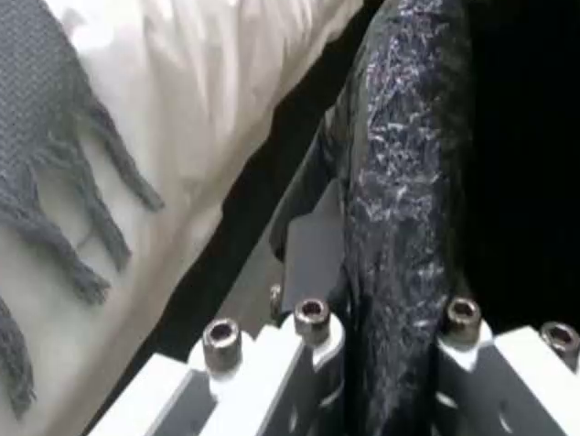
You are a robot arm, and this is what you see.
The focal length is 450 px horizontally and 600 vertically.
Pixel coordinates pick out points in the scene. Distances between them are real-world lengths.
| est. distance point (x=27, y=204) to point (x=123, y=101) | 11.2cm |
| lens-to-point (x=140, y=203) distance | 40.5cm |
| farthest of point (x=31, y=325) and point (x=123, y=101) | point (x=123, y=101) |
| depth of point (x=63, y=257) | 33.4cm |
